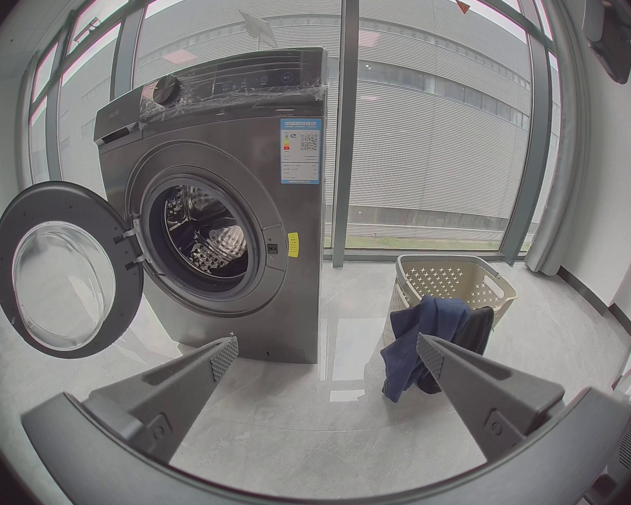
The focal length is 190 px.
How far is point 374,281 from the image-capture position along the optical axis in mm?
1042

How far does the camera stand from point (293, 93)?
0.237 metres

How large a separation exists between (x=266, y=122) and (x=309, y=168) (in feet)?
0.345

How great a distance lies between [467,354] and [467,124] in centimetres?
143.6

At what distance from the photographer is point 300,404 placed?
1.641 feet

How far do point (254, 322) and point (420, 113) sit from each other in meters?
1.286

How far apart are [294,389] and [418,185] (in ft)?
4.009

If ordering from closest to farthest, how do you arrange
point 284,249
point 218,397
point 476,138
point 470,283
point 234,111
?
point 234,111
point 284,249
point 218,397
point 470,283
point 476,138

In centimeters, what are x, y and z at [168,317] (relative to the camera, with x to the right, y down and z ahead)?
(-50.5, 22.8, 55.0)

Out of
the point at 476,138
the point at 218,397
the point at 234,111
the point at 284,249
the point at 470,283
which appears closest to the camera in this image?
the point at 234,111

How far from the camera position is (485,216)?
3.693ft

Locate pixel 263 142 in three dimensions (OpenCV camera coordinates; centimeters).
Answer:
(-8.8, -18.3, 28.5)

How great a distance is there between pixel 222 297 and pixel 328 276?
0.690m

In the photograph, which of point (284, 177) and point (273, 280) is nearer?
point (284, 177)

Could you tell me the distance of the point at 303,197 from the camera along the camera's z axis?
0.331 meters

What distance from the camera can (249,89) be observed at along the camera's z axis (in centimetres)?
23.3

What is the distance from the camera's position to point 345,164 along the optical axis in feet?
2.862

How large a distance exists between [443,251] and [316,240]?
129.1 cm

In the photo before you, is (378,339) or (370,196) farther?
(370,196)

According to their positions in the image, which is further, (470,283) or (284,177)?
(470,283)

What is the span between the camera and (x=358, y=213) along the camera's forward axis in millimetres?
1155

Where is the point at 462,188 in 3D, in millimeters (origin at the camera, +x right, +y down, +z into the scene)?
(992, -426, 1036)

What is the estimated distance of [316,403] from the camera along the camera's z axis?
50.4cm
